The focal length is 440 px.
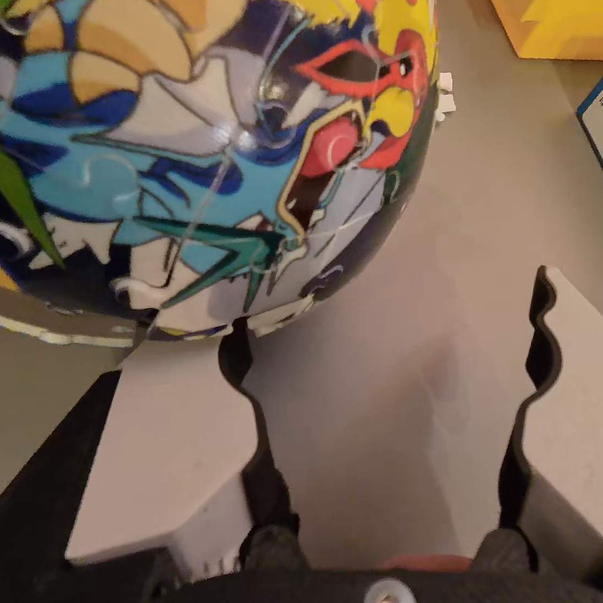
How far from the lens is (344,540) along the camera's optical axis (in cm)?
14.0

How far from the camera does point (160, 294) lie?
78 mm

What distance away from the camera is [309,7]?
61mm

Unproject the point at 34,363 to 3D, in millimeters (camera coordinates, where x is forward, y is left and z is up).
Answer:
(155, 78, -19)

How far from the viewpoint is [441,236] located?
18.7 cm

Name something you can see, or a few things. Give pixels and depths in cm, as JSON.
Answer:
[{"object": "grey table", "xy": [488, 205], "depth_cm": 19.5}, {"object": "ball", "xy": [134, 34], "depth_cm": 5.7}]

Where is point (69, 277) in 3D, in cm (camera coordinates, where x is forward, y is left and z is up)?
(7.5, 3.3, 0.3)

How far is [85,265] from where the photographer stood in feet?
0.241

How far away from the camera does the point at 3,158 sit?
0.206 ft

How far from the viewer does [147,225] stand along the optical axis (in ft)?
0.227

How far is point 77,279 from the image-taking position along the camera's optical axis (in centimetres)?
7.6

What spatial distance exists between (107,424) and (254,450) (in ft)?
0.088
